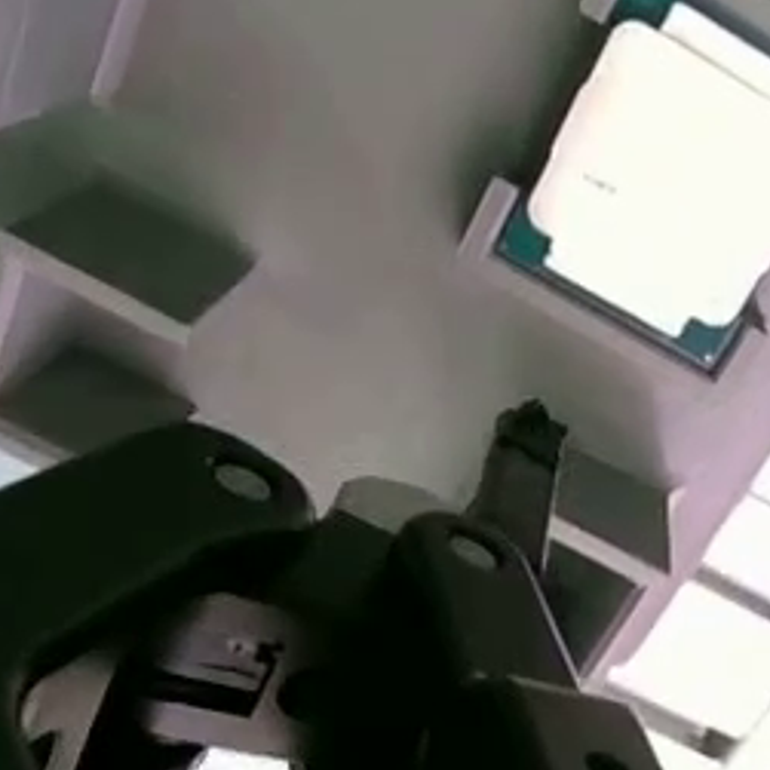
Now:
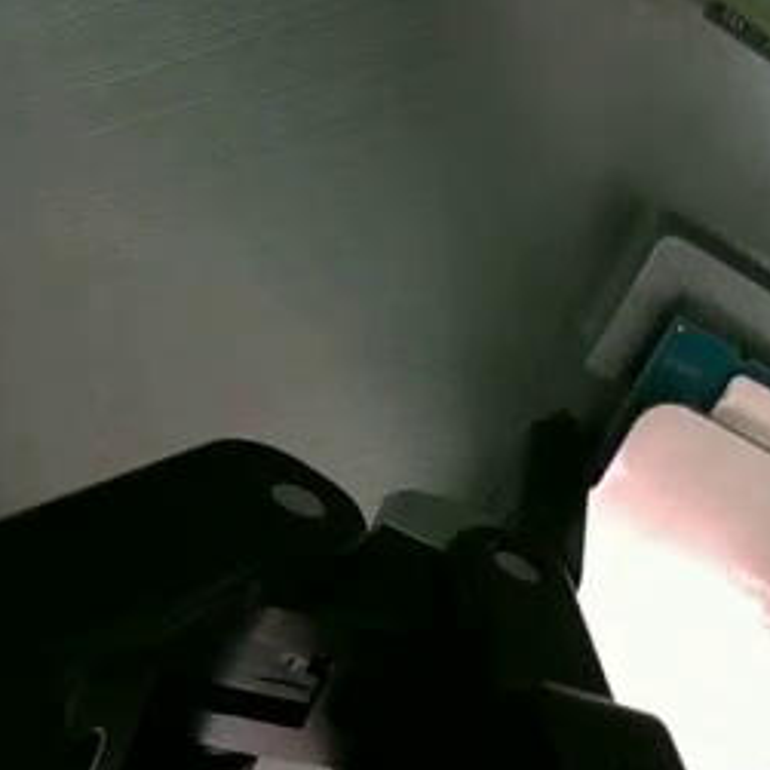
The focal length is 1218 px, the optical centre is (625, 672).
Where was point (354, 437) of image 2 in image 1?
[414, 84]
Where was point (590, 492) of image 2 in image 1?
[578, 88]
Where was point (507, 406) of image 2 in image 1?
[522, 59]
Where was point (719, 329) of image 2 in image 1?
out of view
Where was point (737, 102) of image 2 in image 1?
out of view
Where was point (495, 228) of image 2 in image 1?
out of view
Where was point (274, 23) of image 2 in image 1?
out of view
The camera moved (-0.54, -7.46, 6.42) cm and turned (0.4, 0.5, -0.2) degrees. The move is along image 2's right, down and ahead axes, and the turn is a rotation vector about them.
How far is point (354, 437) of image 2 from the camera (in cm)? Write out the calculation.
In image 1: (414, 84)
Lens distortion: small
Corrected for the turn = (414, 84) rotated by (-0.4, -0.5, 0.2) degrees = (406, 93)
Shift in y = 93 - 437 = -344 px
Pixels from centre = 93 - 672 = -579 px
Depth = (focal length · move down - pixels from centre · move ahead) / shift = (1218 · (-7.46) - (-579) · 6.42) / (-344) = (-9086.28 - (-3717.18)) / (-344) = -5369.1 / (-344) = 15.6 cm
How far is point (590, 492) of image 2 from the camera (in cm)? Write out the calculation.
In image 1: (578, 88)
Lens distortion: small
Corrected for the turn = (578, 88) rotated by (-0.4, -0.5, 0.2) degrees = (570, 98)
Shift in y = 98 - 492 = -394 px
Pixels from centre = 98 - 672 = -574 px
Depth = (focal length · move down - pixels from centre · move ahead) / shift = (1218 · (-7.46) - (-574) · 6.42) / (-394) = (-9086.28 - (-3685.08)) / (-394) = -5401.2 / (-394) = 13.7 cm
